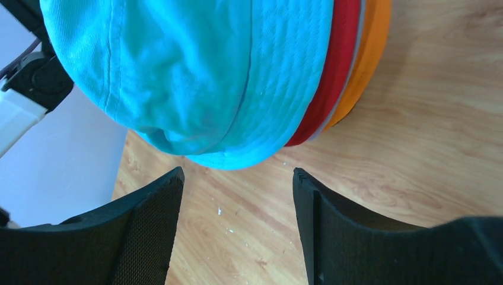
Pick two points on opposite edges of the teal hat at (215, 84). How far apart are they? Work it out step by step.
Real size ≈ 17.1 cm
Edges: (76, 84), (345, 84)
Size in the image = 345 − 76 = 269 px
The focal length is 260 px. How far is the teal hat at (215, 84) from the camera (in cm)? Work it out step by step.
Distance from the camera = focal length × real size ÷ size in the image = 260 × 17.1 ÷ 269 = 16.5 cm
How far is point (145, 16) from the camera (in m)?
0.13
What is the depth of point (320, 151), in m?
0.33
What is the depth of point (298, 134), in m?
0.22
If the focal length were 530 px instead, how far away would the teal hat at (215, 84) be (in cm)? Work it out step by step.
Distance from the camera = focal length × real size ÷ size in the image = 530 × 17.1 ÷ 269 = 33.7 cm
